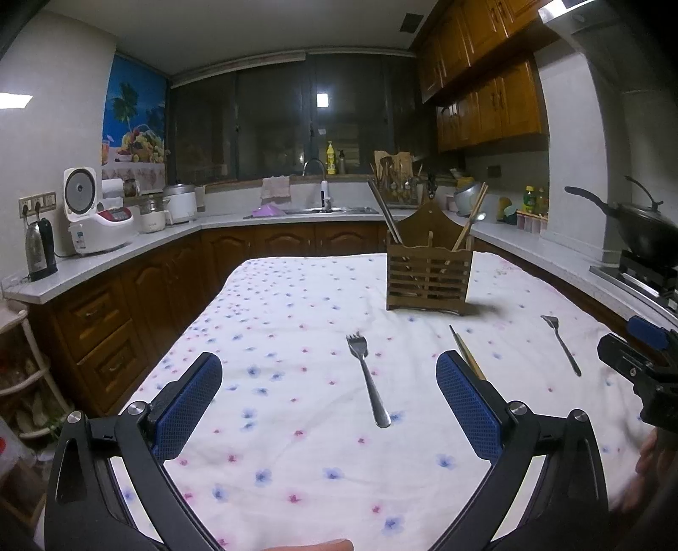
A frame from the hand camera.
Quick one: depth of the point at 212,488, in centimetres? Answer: 14.3 cm
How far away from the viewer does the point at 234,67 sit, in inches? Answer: 64.4 in
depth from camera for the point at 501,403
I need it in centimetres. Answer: 6.4 cm
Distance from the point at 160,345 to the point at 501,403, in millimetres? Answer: 1313 mm
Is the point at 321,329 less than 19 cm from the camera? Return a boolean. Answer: false
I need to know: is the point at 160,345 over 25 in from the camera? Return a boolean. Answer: true
